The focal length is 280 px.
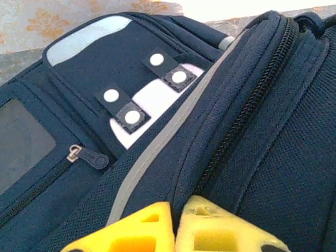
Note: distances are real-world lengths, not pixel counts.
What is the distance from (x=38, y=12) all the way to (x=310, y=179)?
15.76 inches

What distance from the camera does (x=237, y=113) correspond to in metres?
0.105

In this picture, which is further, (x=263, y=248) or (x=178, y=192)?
(x=178, y=192)

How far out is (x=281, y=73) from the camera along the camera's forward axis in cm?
11.1

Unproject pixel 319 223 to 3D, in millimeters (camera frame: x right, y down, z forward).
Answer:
(49, 31, 89)

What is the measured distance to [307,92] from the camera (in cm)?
10.7

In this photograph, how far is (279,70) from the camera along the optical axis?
0.110m

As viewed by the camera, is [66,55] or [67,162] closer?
[67,162]

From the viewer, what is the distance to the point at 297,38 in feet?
0.375

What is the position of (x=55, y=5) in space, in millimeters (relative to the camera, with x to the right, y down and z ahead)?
(-152, -164, 372)

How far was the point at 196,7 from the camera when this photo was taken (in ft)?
1.372

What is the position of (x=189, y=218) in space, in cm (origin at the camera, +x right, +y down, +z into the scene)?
(0.6, 2.5, 7.7)

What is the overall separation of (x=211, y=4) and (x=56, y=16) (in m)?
0.227

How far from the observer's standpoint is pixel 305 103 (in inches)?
4.15

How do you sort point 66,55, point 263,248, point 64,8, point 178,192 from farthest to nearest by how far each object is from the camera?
point 64,8 > point 66,55 > point 178,192 > point 263,248

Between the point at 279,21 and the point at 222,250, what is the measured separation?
0.298ft

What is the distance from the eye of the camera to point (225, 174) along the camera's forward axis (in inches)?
4.13

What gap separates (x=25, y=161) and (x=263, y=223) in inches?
9.52

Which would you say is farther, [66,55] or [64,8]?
[64,8]

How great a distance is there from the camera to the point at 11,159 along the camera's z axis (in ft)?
0.895

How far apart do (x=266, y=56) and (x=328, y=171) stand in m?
0.048

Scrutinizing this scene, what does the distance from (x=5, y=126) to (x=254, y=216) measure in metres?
0.276

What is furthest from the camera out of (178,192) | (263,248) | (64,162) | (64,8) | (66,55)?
(64,8)
